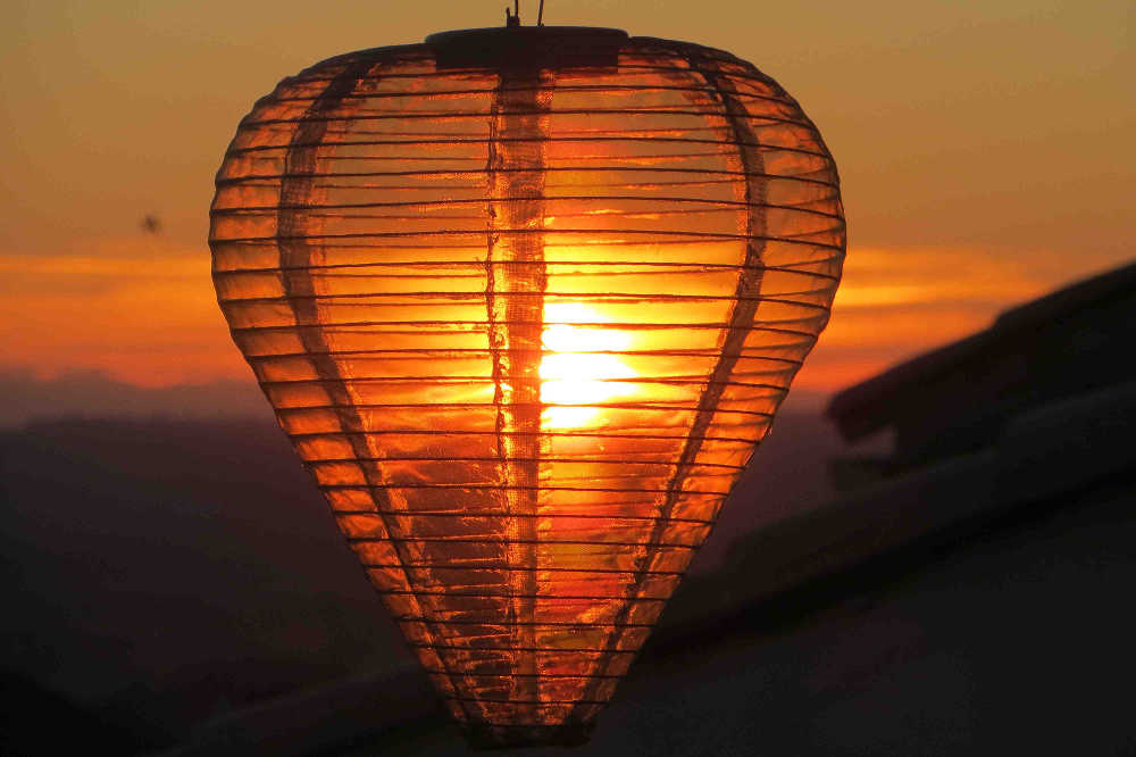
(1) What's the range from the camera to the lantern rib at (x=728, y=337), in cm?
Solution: Maybe 110.3 cm.
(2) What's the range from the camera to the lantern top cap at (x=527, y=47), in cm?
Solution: Maybe 108.9 cm.
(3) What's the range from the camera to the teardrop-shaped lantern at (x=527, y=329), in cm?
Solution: Maybe 106.7 cm.
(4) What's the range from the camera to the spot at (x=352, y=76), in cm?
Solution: Maybe 111.6 cm.
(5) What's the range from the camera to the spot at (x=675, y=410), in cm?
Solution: Maybe 110.3 cm.
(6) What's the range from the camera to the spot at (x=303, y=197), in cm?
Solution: Maybe 109.5 cm.
